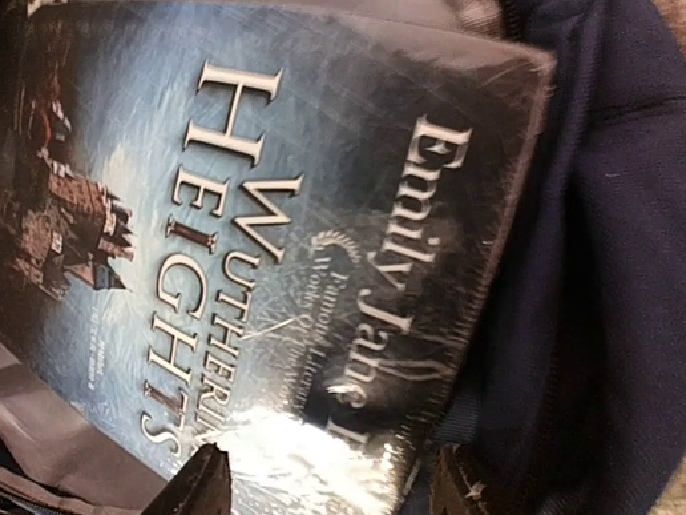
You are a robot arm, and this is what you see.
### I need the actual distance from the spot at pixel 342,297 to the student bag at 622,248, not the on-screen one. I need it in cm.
Approx. 6.0 cm.

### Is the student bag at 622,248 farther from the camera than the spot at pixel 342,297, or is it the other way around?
The spot at pixel 342,297.

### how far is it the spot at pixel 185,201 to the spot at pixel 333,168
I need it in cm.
Approx. 4.3 cm.

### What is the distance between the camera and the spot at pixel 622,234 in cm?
Approx. 7.5 cm.

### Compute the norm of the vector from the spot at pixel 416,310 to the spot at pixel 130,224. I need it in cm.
Approx. 8.4 cm.

